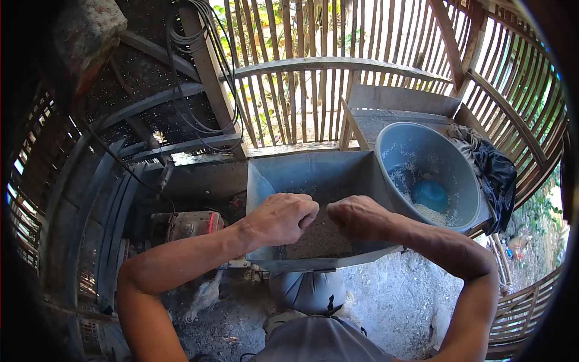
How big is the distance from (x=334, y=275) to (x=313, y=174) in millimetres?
528

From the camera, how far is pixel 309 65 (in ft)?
2.40

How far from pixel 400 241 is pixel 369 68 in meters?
0.88

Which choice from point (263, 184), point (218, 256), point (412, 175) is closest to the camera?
point (218, 256)

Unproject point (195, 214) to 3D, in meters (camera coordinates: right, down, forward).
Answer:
(-0.473, 0.181, 0.827)

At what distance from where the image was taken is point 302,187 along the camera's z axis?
46.7 cm

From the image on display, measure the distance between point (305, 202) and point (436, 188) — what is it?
1.944ft

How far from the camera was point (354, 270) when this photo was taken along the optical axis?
1110 mm

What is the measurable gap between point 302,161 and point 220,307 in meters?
1.28

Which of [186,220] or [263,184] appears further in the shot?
[186,220]

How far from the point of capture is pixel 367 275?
44.43 inches

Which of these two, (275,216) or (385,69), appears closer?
(275,216)

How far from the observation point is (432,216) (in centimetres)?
48.4

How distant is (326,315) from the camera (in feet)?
1.31

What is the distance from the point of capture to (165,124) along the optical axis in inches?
37.94

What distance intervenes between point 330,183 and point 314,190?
0.149ft

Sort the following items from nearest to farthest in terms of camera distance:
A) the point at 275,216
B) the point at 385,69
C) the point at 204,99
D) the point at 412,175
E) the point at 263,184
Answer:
the point at 275,216 < the point at 263,184 < the point at 412,175 < the point at 385,69 < the point at 204,99

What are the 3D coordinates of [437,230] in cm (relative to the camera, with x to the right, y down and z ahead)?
(23.3, 8.2, 21.7)

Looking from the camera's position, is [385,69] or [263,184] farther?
[385,69]

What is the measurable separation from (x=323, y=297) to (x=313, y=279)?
9.9cm

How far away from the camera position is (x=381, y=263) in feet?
3.81

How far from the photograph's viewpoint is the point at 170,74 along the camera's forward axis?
70.1 centimetres

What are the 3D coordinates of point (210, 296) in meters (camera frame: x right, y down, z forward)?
(-0.478, 0.703, 0.866)
